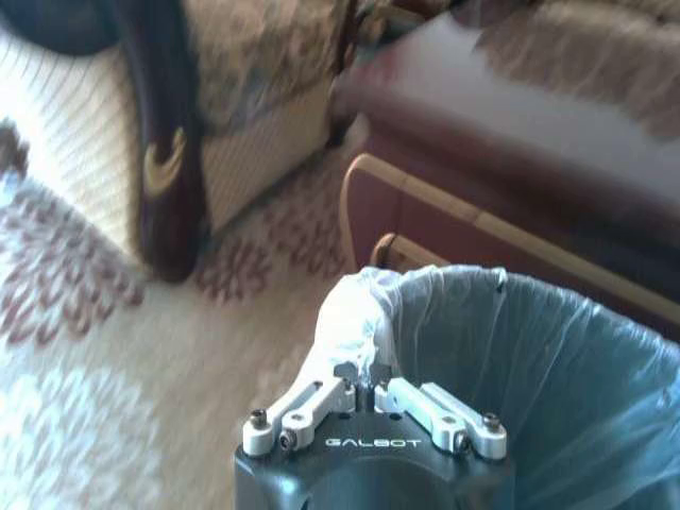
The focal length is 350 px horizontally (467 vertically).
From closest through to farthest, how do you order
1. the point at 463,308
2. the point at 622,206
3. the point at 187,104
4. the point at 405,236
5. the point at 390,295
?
the point at 390,295 < the point at 463,308 < the point at 622,206 < the point at 405,236 < the point at 187,104

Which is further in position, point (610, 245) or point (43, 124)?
point (43, 124)

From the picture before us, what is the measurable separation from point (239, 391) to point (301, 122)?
706 mm

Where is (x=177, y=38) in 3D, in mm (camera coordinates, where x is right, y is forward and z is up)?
(-344, 702, 339)

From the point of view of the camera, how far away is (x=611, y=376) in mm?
232

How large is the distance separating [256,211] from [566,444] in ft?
3.409

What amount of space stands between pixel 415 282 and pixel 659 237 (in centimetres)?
32.5

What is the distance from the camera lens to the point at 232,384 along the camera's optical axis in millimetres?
771

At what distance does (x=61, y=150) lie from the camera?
0.859 m

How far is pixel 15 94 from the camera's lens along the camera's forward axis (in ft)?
2.756

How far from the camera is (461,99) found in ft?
1.635

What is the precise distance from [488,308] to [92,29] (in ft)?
2.349

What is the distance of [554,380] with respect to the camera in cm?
24.7

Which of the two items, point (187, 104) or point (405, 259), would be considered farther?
point (187, 104)

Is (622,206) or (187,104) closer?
(622,206)

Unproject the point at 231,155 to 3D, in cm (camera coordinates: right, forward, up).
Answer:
(-31.6, 94.8, 21.4)

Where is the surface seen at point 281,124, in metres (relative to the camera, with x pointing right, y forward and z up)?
(-0.204, 1.087, 0.318)

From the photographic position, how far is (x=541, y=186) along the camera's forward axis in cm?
42.0

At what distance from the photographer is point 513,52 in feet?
2.343

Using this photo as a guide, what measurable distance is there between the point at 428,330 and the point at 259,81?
30.97 inches

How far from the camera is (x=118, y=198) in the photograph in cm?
77.9

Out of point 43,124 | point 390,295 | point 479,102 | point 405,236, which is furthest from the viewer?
point 43,124

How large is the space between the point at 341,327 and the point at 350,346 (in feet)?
0.045
